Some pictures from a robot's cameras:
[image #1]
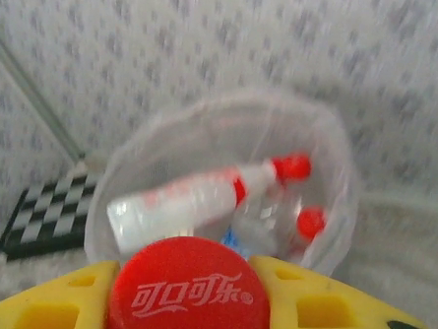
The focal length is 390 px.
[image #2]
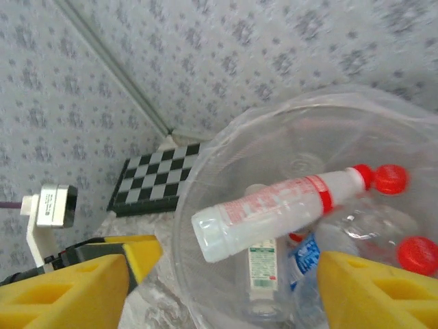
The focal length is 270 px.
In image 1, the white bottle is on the left.
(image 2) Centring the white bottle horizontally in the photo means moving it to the left.
